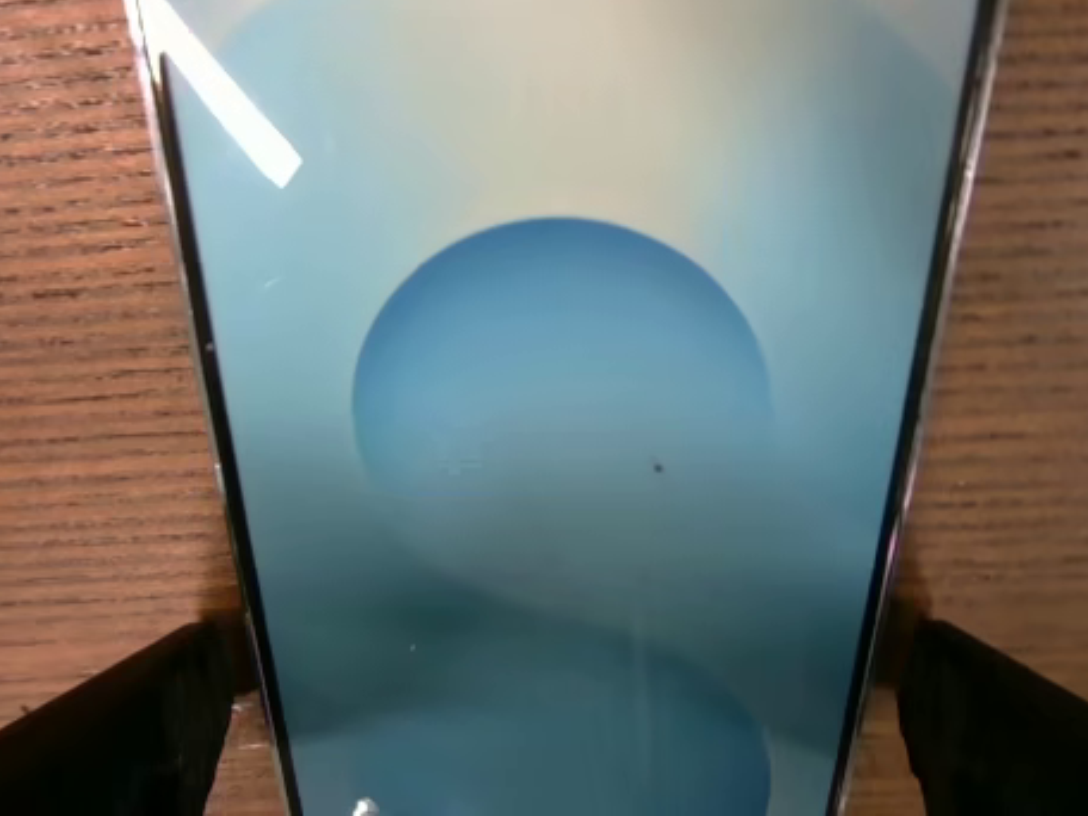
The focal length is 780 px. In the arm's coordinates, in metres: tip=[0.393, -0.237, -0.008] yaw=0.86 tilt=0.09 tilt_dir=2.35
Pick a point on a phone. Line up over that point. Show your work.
Phone: at (566, 182)
Where the gripper would land: (564, 651)
Error right in the image ≈ -0.001 m
Error up in the image ≈ 0.057 m
Image right, in the arm's axes = (cos(yaw), sin(yaw)) = (cos(0.86), sin(0.86)) = (0.652, 0.758)
Image up, in the arm's axes = (-sin(yaw), cos(yaw)) = (-0.758, 0.652)
Move = error right × image right + error up × image up = -0.001 × (0.652, 0.758) + 0.057 × (-0.758, 0.652) = (-0.044, 0.036) m
Target = tip + move = (0.393, -0.237) + (-0.044, 0.036) = (0.349, -0.201) m
Distance to move = √((-0.044)² + 0.036²) = 0.057 m
Lined up to begin with (within 0.02 m)? 0.057 ≥ 0.02, so no
